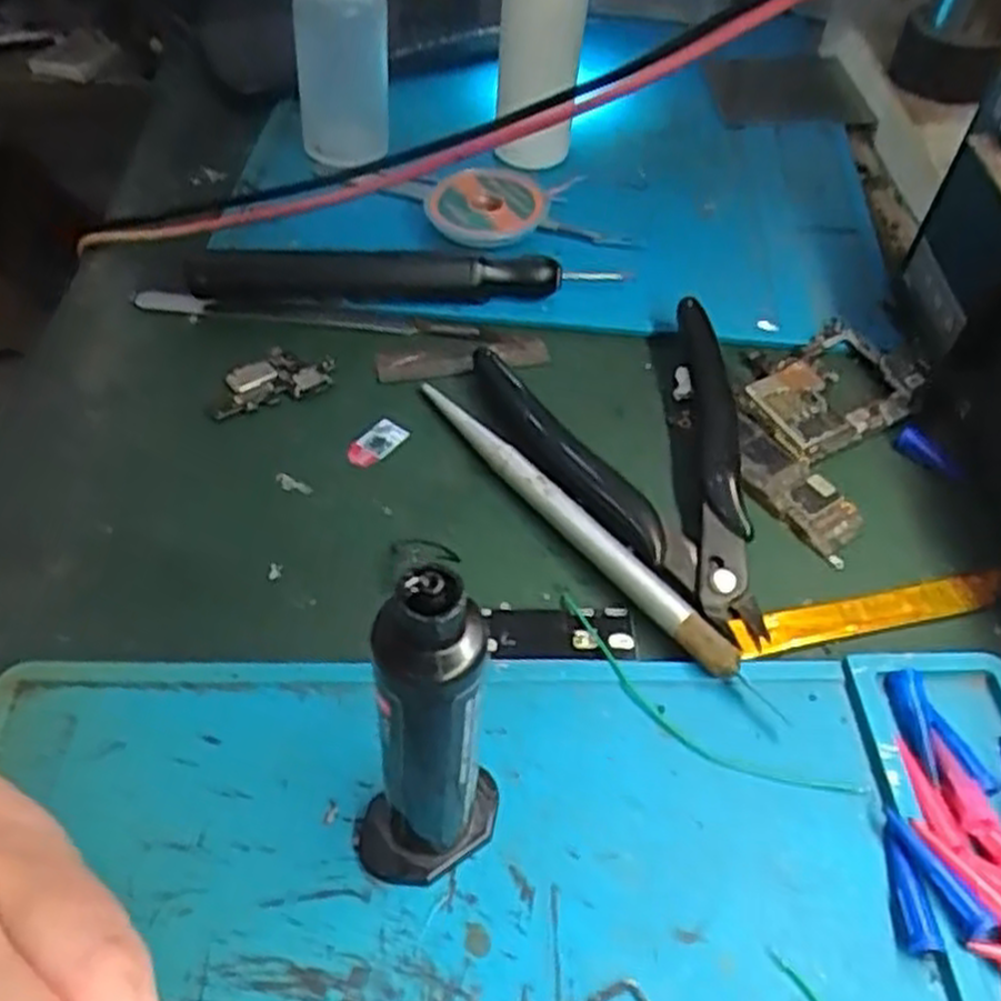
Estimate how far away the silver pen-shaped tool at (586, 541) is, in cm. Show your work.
Opposite edges: (421, 383), (736, 673)
Real size across the view ≈ 11.8 cm
Apparent size = √((736 − 421)² + (673 − 383)²) = 428 px
Focal length ≈ 890 px
Distance = focal length × real size / apparent size = 890 × 11.8 / 428 = 24.5 cm
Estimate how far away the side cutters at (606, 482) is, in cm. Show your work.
Opposite edges: (678, 304), (760, 642)
Real size across the view ≈ 10.0 cm
Apparent size = √((760 − 678)² + (642 − 304)²) = 348 px
Distance = focal length × real size / apparent size = 890 × 10.0 / 348 = 25.6 cm
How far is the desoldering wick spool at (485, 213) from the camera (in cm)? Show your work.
Opposite edges: (423, 208), (547, 208)
Real size across the view ≈ 4.5 cm
Apparent size = 547 − 423 = 124 px
Distance = focal length × real size / apparent size = 890 × 4.5 / 124 = 32.3 cm
